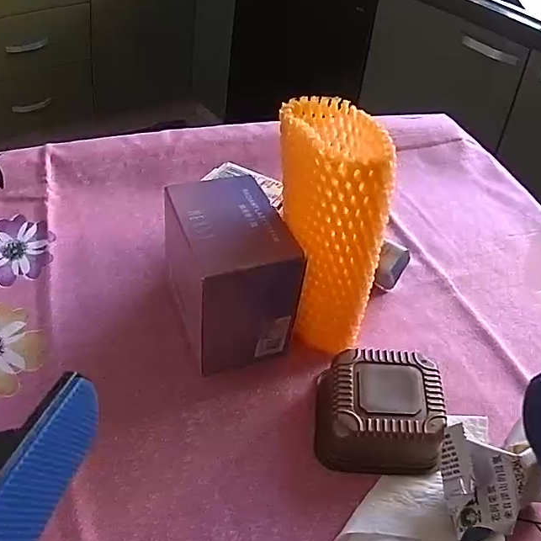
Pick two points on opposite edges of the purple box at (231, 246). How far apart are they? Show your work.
Physical size ≈ 10.2 cm
Edge pixels: (214, 179), (260, 358)
Size in the image = √((260 - 214)² + (358 - 179)²) = 185 px
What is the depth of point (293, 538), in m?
0.208
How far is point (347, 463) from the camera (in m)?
0.231
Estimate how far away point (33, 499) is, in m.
0.076
